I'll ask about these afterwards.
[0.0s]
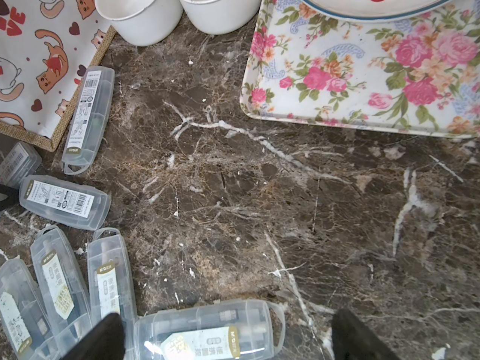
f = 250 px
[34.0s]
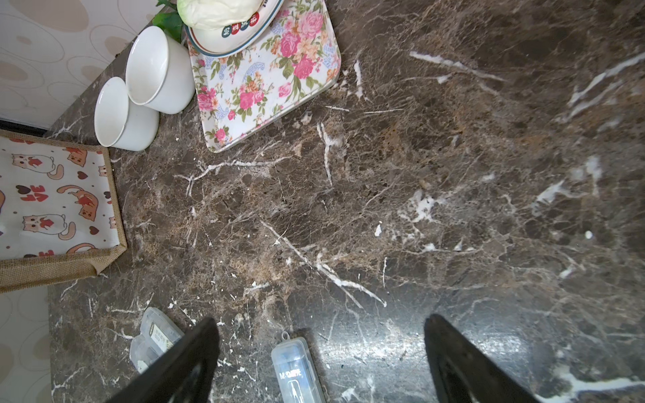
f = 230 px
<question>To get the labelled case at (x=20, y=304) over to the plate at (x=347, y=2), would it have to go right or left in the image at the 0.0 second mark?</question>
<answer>Right</answer>
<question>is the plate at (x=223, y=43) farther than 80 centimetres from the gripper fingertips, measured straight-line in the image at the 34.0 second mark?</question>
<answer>No</answer>
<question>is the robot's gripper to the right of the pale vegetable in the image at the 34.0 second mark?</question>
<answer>Yes</answer>
